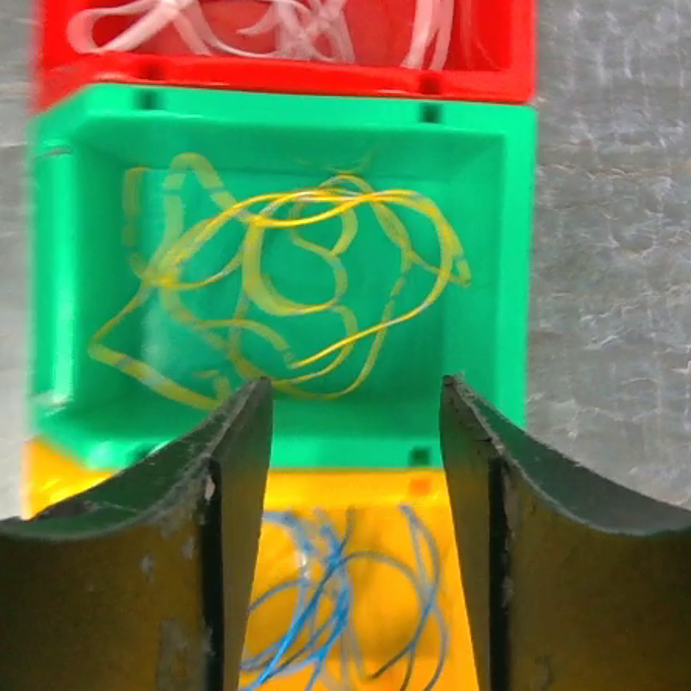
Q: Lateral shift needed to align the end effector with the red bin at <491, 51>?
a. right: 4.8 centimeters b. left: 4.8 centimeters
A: a.
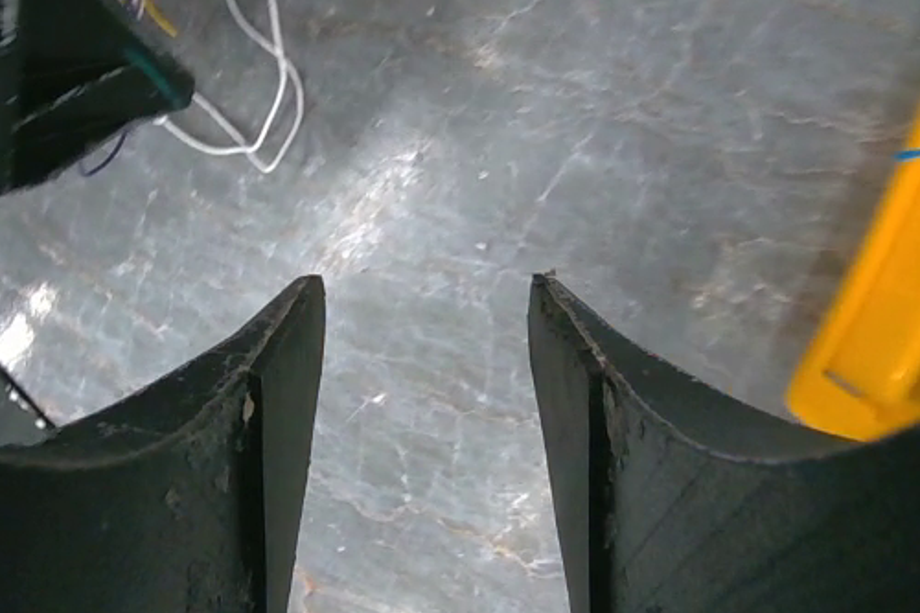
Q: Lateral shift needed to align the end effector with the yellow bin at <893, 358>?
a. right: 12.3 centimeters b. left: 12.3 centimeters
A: a.
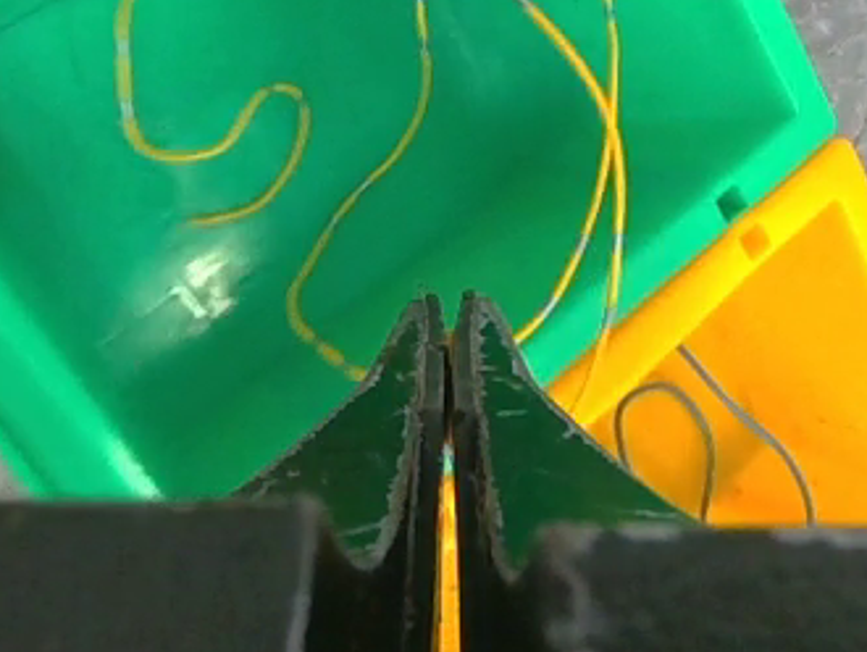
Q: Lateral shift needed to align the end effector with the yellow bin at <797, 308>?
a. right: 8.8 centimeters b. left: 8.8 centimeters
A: a.
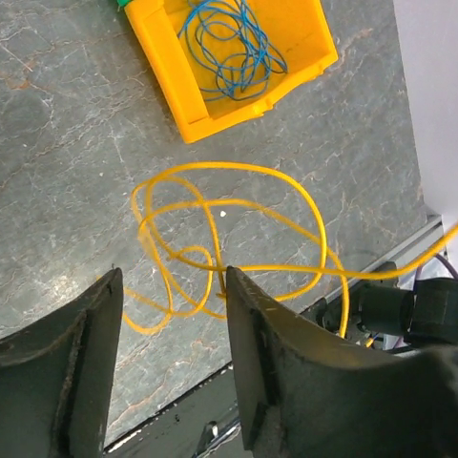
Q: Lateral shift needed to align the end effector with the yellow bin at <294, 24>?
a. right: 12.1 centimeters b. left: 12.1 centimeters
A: a.
